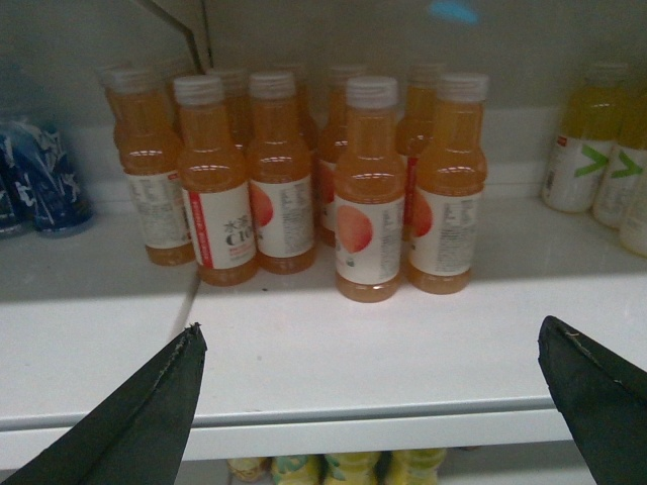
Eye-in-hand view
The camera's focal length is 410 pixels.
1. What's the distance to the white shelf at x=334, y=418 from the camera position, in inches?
The camera is 11.1 inches from the white shelf at x=334, y=418.
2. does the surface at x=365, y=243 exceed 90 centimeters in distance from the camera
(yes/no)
no
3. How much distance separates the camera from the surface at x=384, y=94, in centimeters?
32.2 centimeters, roughly.
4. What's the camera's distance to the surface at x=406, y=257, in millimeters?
About 434 millimeters from the camera.
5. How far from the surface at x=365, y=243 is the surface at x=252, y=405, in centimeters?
Straight line: 16.0 centimeters.
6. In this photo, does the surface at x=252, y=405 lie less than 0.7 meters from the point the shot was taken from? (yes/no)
yes
